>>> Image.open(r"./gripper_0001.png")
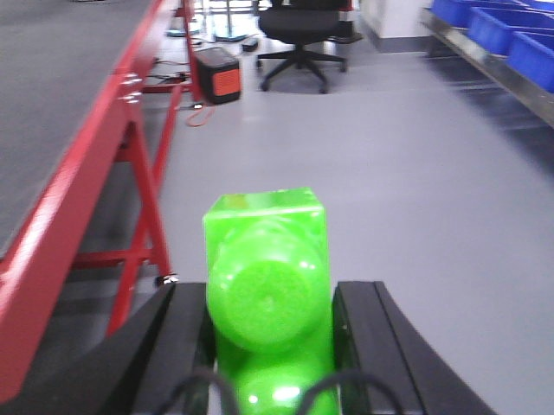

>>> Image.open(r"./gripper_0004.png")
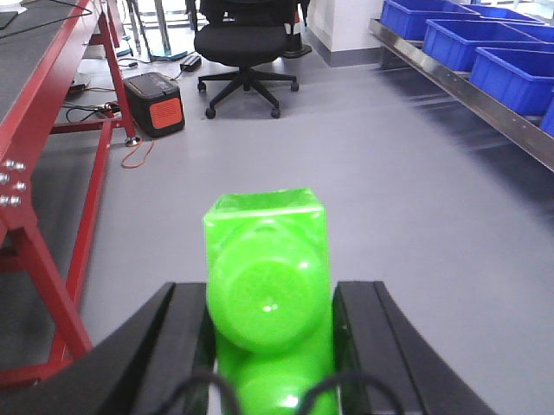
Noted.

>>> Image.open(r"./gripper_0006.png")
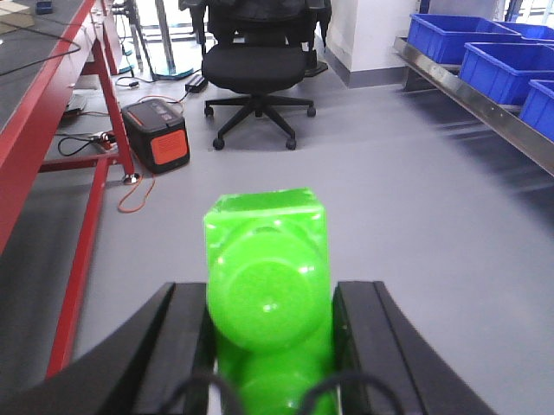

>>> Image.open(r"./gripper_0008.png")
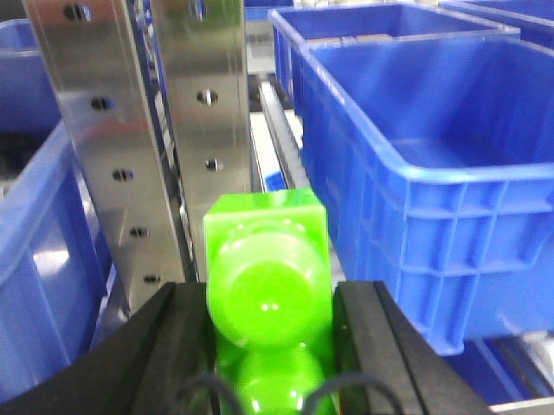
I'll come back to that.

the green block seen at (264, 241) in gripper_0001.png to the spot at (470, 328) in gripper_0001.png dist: 1.486 m.
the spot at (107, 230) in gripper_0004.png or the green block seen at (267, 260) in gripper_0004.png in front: The green block seen at (267, 260) in gripper_0004.png.
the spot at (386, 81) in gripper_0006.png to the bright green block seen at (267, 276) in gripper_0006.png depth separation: 2.684 m.
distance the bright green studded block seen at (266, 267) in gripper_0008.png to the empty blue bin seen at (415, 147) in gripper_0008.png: 0.625 m.
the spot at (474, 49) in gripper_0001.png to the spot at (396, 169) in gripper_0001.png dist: 0.892 m.
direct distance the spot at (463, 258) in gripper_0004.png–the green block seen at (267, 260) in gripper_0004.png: 1.694 m.
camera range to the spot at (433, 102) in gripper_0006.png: 2.597 m.
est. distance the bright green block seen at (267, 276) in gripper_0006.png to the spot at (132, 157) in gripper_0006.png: 2.190 m.
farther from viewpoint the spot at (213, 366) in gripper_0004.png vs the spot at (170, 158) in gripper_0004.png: The spot at (170, 158) in gripper_0004.png.
